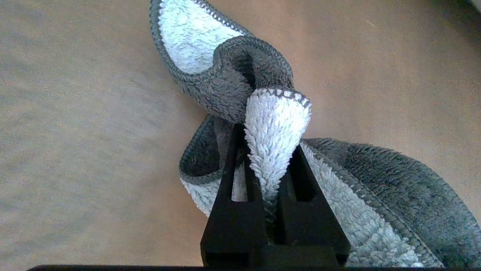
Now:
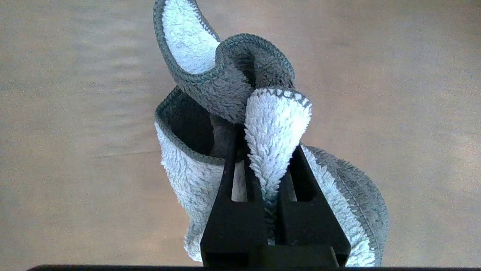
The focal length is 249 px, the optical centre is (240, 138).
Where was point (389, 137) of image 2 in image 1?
out of view
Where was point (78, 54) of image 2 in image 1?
out of view
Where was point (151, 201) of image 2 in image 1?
out of view
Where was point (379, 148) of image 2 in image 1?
out of view
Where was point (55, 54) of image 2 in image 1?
out of view
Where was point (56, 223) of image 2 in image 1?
out of view
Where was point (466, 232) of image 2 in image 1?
out of view
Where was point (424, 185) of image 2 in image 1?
out of view
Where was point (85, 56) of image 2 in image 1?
out of view
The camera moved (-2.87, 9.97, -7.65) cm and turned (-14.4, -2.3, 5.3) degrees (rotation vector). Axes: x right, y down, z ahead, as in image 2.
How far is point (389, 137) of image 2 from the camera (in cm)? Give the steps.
In image 1: out of view, so can't triangulate
Estimated depth ≈ 28.5 cm
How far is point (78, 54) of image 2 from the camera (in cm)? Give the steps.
In image 1: out of view, so can't triangulate
Estimated depth ≈ 20.8 cm
